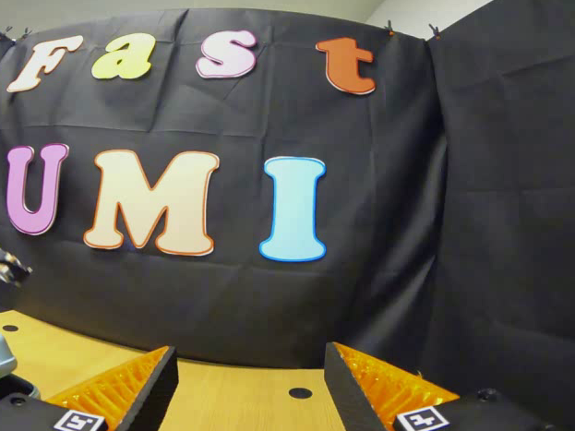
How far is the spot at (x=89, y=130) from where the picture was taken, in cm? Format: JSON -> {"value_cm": 68.1}
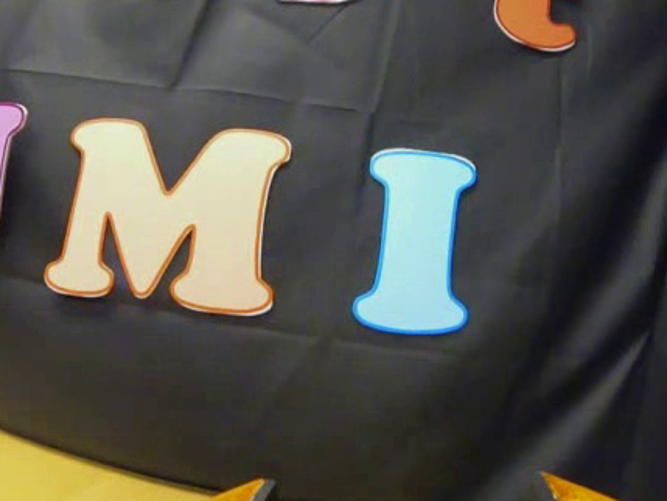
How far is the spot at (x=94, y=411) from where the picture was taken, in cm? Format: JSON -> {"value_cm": 68.8}
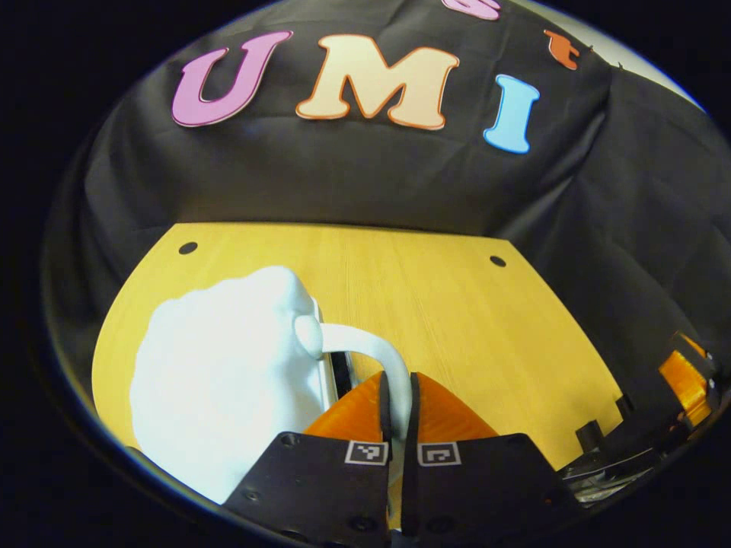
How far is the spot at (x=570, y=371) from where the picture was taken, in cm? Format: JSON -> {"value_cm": 32.1}
